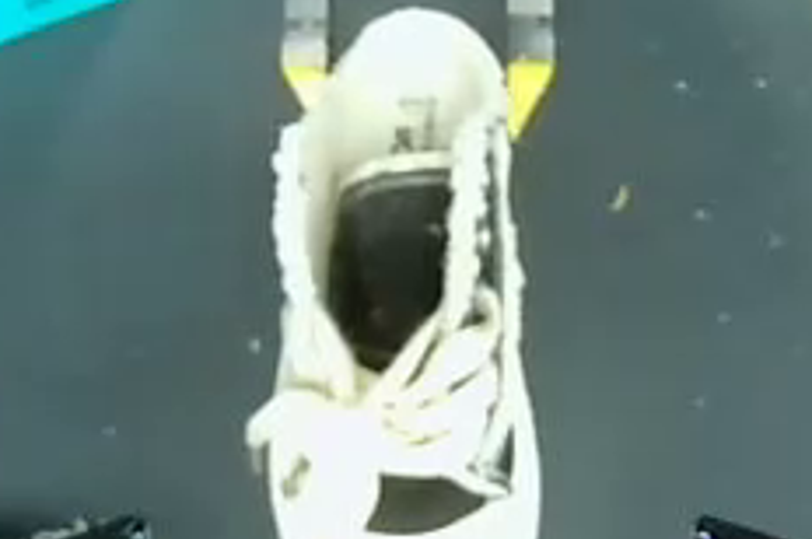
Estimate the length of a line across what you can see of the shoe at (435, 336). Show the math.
Physical size ≈ 7.5 cm
Edges: (280, 350), (521, 329)
Size in pixels = √((521 − 280)² + (350 − 329)²) = 242 px
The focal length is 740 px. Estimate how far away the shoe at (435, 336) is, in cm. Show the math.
Depth = focal length × physical size ÷ size in pixels = 740 × 7.5 ÷ 242 = 22.9 cm
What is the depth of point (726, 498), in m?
0.265
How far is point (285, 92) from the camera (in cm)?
37.3
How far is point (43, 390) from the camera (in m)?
0.329
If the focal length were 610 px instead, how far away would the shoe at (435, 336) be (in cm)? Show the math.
Depth = focal length × physical size ÷ size in pixels = 610 × 7.5 ÷ 242 = 18.9 cm
